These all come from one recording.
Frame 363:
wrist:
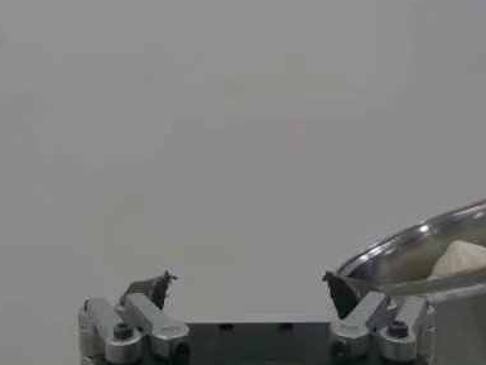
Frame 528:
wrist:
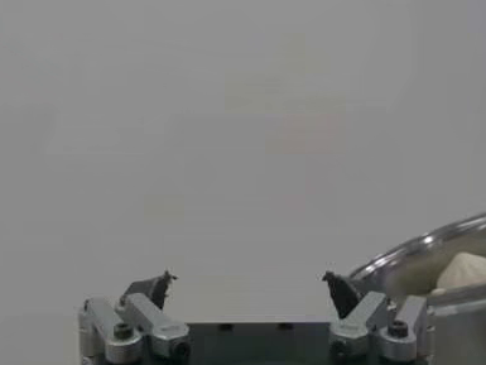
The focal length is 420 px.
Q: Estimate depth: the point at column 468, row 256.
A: 18.1 inches
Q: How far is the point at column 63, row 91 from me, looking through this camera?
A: 27.2 inches
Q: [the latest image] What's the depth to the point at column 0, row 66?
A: 27.0 inches
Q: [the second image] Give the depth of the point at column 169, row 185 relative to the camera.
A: 27.1 inches
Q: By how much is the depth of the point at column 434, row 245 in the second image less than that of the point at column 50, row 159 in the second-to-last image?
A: 6.2 inches
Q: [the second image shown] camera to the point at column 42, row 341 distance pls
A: 26.7 inches
